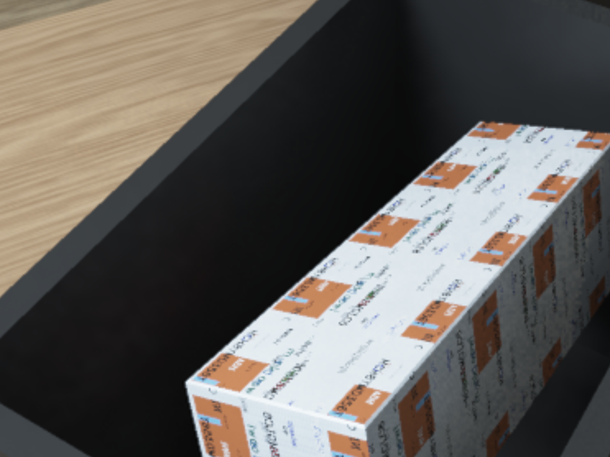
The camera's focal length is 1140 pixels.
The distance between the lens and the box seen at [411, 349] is 36.2 cm.
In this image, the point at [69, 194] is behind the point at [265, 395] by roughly 38.1 cm.
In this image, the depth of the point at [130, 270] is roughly 43.3 cm.
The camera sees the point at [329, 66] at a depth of 50.7 cm.
